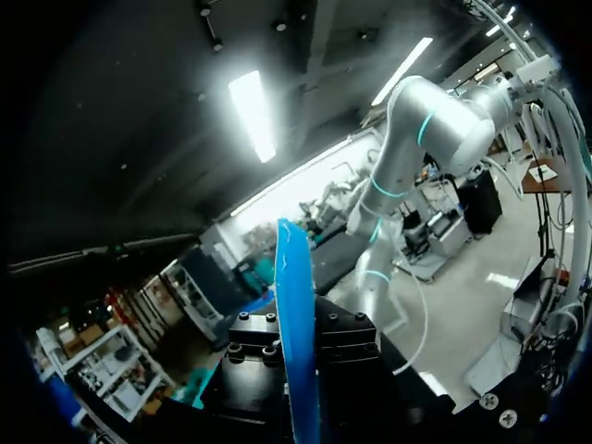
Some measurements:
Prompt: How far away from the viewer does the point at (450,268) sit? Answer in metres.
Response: About 1.4 m

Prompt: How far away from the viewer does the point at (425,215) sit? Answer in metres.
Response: About 1.7 m

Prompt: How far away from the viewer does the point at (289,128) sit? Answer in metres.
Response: About 3.4 m

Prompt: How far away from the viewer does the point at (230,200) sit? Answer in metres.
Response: About 4.5 m

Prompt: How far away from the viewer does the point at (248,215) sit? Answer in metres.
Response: About 4.5 m

